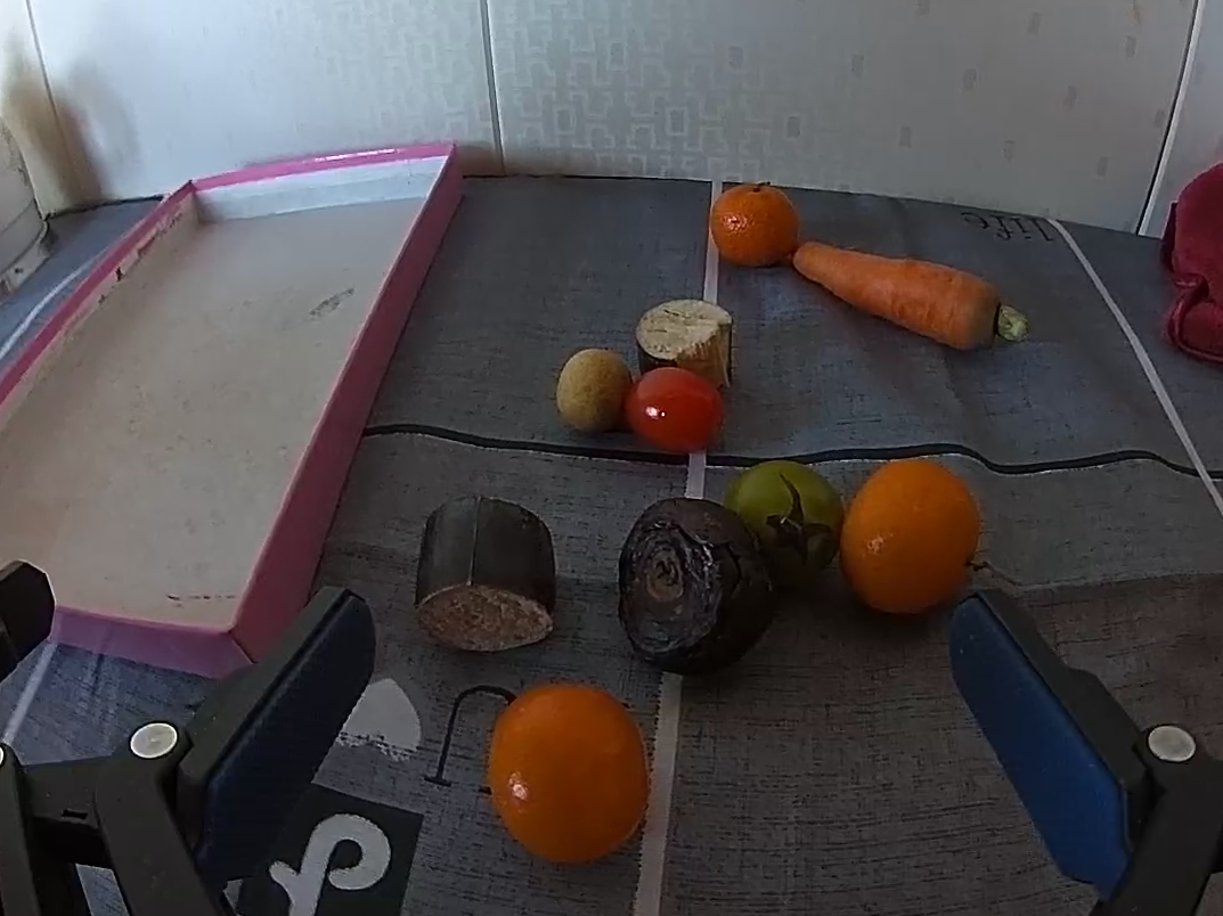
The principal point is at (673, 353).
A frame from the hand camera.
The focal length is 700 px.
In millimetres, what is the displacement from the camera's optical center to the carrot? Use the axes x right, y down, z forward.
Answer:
(93, -36, 262)
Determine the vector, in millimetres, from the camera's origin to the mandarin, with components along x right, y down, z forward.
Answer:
(40, -69, 291)
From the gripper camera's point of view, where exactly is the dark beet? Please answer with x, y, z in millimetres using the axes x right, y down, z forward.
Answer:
(8, 44, 153)
